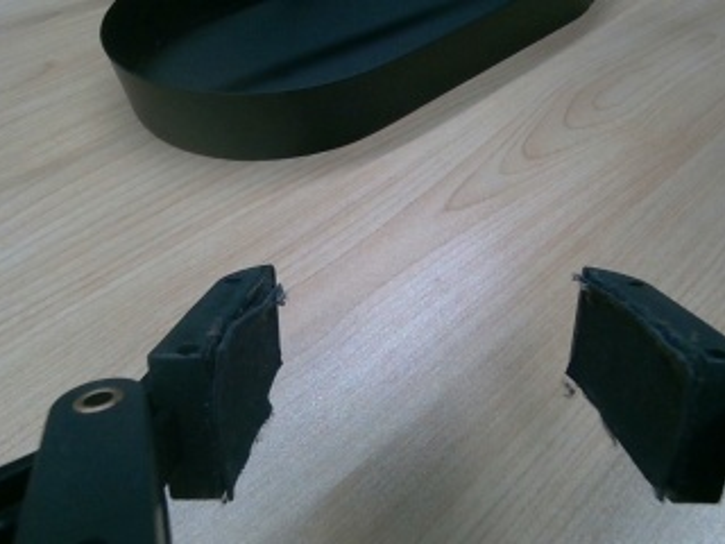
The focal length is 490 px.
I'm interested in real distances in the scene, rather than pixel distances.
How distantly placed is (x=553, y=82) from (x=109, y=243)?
208 mm

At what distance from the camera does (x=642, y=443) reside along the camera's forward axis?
0.08 m

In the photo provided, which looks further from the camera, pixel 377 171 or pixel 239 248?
pixel 377 171

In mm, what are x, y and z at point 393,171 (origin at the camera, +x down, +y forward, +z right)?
(-41, 199, 13)

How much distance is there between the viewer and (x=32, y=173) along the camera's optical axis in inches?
8.23

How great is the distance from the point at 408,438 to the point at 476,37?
0.18m

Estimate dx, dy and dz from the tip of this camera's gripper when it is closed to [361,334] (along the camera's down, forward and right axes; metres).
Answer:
(0.012, 0.040, -0.014)

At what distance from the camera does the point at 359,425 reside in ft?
0.44

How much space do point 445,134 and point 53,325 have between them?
0.16 meters

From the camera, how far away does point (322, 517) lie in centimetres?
12.1

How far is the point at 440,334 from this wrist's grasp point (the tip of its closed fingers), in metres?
0.04

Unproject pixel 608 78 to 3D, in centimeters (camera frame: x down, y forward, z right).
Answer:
(-9.4, 23.4, 12.0)

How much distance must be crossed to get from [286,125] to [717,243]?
16.4 centimetres

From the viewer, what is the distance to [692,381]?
0.07 meters

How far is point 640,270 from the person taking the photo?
16.2cm

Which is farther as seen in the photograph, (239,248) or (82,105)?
(82,105)

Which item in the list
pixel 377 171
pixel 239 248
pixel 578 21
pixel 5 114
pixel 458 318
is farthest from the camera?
pixel 578 21

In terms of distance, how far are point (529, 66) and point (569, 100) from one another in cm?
3.3

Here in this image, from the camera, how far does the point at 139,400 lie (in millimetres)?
68

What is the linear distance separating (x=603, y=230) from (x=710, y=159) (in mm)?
66

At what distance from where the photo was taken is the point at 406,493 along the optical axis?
4.85 inches

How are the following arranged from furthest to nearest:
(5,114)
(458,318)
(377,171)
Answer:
1. (5,114)
2. (377,171)
3. (458,318)

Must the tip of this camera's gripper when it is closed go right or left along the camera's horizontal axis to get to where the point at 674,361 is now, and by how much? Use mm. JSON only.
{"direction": "right", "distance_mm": 31}

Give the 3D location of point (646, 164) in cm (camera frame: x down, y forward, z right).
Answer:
(-4.4, 19.4, 11.5)

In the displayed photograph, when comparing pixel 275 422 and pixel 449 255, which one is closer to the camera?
pixel 275 422

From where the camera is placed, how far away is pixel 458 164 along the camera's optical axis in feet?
0.66

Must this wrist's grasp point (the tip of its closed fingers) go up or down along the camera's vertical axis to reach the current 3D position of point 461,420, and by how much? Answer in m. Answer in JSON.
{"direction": "down", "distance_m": 0.033}
